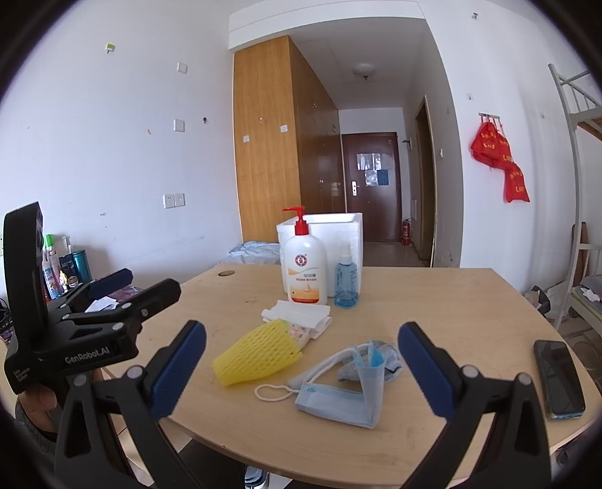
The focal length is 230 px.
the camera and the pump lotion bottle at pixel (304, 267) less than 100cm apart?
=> yep
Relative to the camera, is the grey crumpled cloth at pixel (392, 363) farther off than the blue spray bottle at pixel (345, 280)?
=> nope
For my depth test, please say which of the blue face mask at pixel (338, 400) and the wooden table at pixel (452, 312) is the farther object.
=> The wooden table.
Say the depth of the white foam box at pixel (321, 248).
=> That's 42cm.
